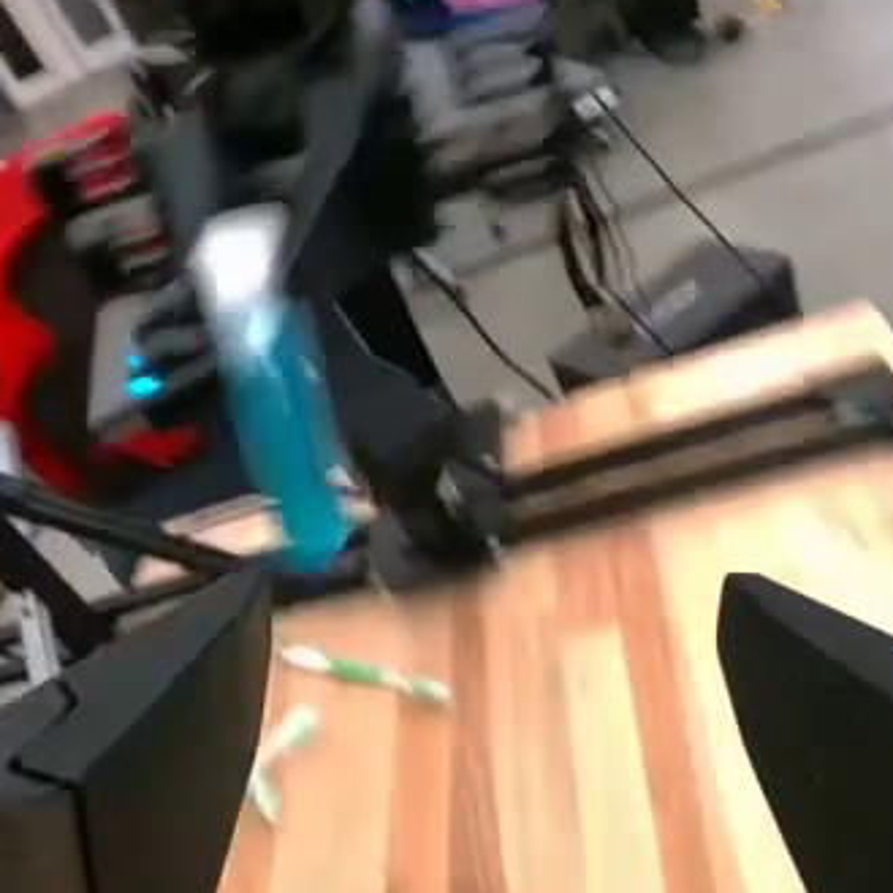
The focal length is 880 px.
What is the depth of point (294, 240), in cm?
23.6
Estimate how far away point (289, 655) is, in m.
0.751
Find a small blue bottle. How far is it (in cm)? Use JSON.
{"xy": [264, 343], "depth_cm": 23.0}
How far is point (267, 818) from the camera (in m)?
0.631
